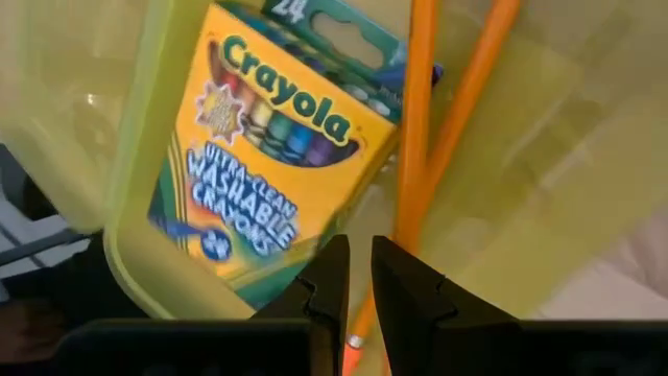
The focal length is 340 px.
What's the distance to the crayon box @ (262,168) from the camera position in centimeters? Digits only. 11.9
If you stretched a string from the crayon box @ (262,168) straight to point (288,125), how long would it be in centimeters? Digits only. 1.9
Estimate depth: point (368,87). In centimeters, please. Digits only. 10.8
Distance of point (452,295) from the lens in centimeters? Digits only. 6.7
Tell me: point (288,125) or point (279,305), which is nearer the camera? point (279,305)
